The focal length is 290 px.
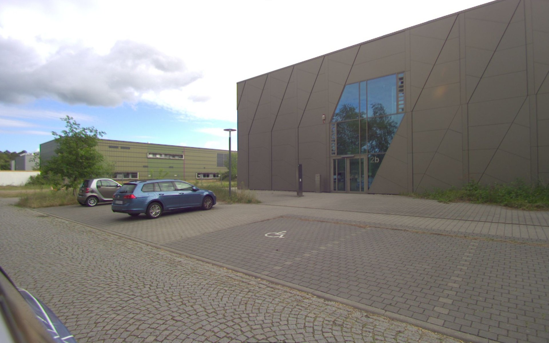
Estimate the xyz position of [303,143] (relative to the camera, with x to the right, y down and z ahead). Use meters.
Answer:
(2.54, -2.07, 21.99)

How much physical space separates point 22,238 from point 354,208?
1101 centimetres

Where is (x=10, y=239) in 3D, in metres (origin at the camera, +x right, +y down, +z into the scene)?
(-6.52, 1.69, 7.16)

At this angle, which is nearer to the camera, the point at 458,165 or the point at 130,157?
the point at 458,165

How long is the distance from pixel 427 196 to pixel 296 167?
372 inches

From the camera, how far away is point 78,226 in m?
9.87

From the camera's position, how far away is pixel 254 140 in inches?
999

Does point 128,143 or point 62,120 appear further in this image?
point 128,143

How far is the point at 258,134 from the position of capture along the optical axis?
82.7 feet

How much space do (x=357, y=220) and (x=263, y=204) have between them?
6.20 m

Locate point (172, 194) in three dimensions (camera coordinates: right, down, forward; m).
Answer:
(-3.97, 0.97, 11.64)

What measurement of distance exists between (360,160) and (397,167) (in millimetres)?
2442

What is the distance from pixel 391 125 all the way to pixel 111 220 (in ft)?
135

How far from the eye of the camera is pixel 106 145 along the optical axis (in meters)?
67.7

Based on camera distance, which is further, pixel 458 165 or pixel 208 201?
pixel 458 165

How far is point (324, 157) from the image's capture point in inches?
816

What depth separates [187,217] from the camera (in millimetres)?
10849

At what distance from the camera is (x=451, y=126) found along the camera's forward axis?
15.6 meters

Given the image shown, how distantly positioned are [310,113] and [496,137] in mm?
11354

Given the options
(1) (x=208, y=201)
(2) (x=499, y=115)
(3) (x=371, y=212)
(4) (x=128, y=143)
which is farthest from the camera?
(4) (x=128, y=143)

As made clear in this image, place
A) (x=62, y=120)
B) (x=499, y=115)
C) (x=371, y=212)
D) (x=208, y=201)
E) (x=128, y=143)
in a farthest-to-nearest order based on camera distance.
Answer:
1. (x=128, y=143)
2. (x=62, y=120)
3. (x=499, y=115)
4. (x=208, y=201)
5. (x=371, y=212)

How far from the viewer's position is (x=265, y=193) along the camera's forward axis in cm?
2129

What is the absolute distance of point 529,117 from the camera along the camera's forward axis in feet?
44.6
